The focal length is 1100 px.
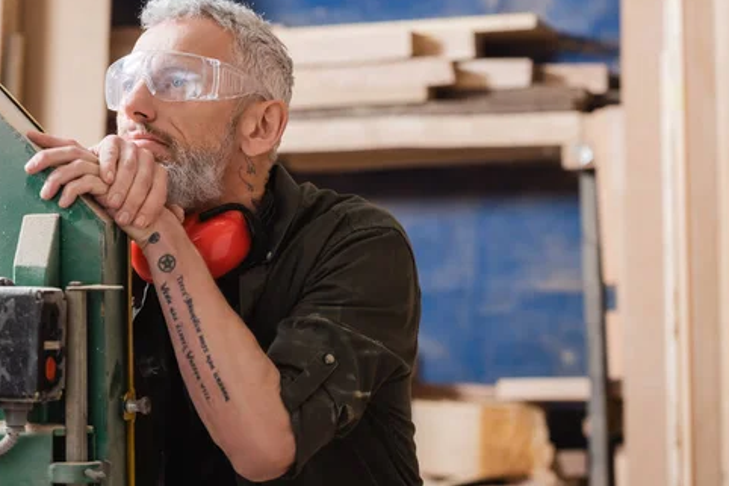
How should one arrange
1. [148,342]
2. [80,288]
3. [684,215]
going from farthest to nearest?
[684,215], [148,342], [80,288]

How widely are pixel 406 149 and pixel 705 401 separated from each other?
4.62ft

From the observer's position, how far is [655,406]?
11.9 ft

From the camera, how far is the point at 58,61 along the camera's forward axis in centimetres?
400

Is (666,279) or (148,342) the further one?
(666,279)

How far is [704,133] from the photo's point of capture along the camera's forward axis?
10.3 feet

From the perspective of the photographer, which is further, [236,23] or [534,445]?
[534,445]

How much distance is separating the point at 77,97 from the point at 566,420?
2.15m

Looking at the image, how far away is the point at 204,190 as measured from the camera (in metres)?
1.98

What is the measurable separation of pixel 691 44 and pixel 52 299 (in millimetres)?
2337

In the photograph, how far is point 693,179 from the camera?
3.14 meters

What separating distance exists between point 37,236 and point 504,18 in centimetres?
281

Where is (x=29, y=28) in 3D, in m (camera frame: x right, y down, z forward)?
(-1.23, -0.79, 4.05)

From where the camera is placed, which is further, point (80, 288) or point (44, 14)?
point (44, 14)

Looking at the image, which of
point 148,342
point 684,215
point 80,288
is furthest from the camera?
point 684,215

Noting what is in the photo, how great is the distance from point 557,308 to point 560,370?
0.24 meters

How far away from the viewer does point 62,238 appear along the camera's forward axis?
4.87 ft

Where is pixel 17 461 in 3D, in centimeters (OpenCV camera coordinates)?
(-45, 28, 144)

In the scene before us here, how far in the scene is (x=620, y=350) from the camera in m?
3.81

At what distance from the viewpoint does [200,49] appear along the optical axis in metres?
1.97

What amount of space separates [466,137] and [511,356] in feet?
3.00

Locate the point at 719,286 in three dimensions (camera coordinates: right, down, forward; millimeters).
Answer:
(987, 122, 3062)

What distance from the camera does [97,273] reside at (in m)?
1.47
